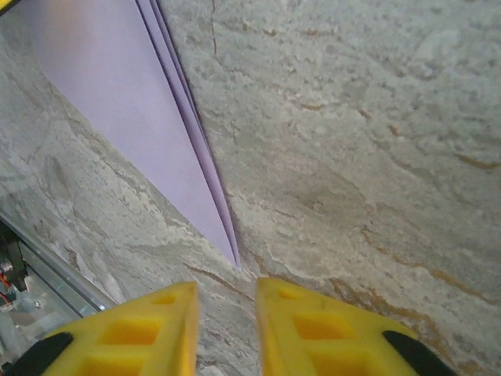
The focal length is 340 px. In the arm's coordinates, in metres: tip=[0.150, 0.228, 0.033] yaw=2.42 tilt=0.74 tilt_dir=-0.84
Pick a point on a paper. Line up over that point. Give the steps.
Paper: at (103, 47)
Spot straight below the gripper: (271, 260)
Gap right in the picture ≈ -0.077 m
Gap up in the picture ≈ 0.064 m
Picture right, in the arm's axes = (cos(yaw), sin(yaw)) = (cos(2.42), sin(2.42)) = (-0.751, 0.661)
Picture up, in the arm's axes = (-sin(yaw), cos(yaw)) = (-0.661, -0.751)
Move = gap right · picture right + gap up · picture up = -0.077 · (-0.751, 0.661) + 0.064 · (-0.661, -0.751) = (0.016, -0.099) m
Target = tip + move = (0.150, 0.228) + (0.016, -0.099) = (0.166, 0.129) m
Length of the move = √(0.016² + (-0.099)²) = 0.100 m
Lined up already (within 0.02 m)? 0.100 ≥ 0.02, so no
